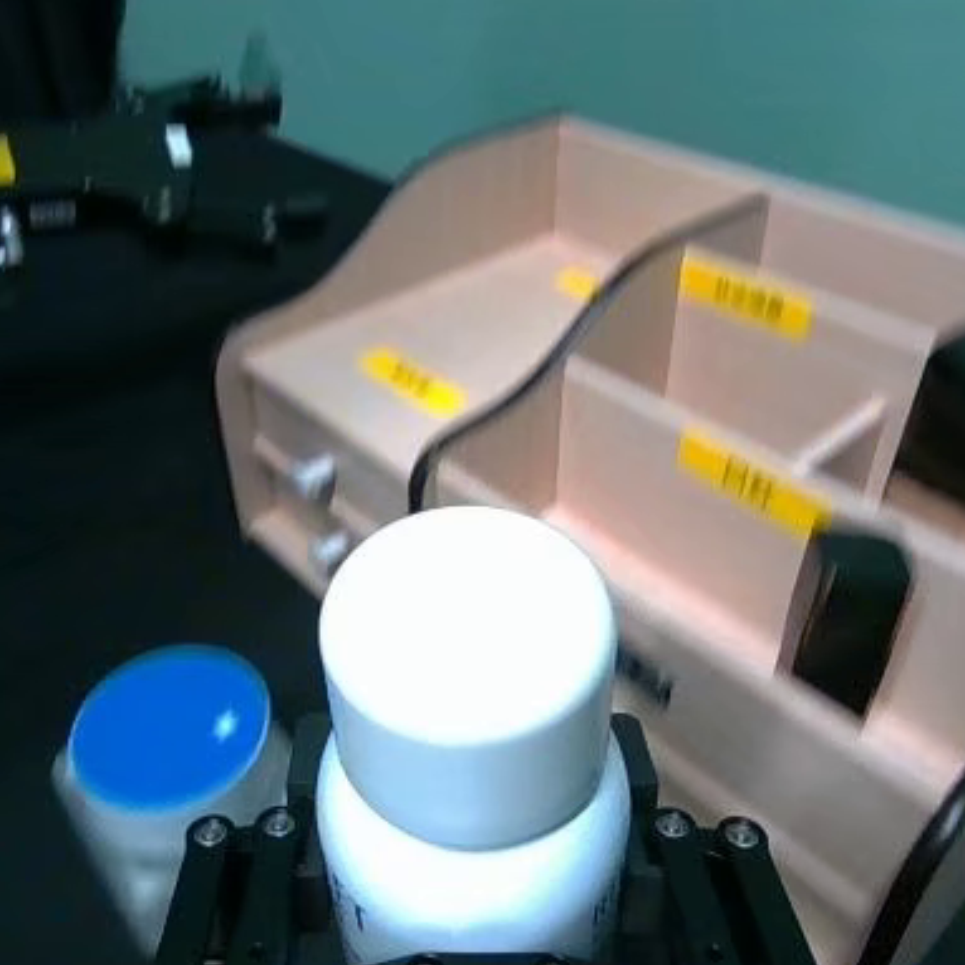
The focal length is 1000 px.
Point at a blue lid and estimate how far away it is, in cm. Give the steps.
Location: (172, 726)
Endpoints: (74, 728), (268, 728)
Span in pixels = 268 − 74 = 194 px
Actual span ≈ 5.3 cm
Depth = focal length × actual span ÷ span in pixels = 1000 × 5.3 ÷ 194 = 27.3 cm
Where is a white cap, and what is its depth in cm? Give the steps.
Location: (525, 671)
Endpoints: (467, 507), (467, 847)
Span in pixels = 847 − 507 = 340 px
Actual span ≈ 4.2 cm
Depth = focal length × actual span ÷ span in pixels = 1000 × 4.2 ÷ 340 = 12.4 cm
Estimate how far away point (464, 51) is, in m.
0.661
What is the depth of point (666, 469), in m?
0.305
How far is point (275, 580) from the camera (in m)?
0.396
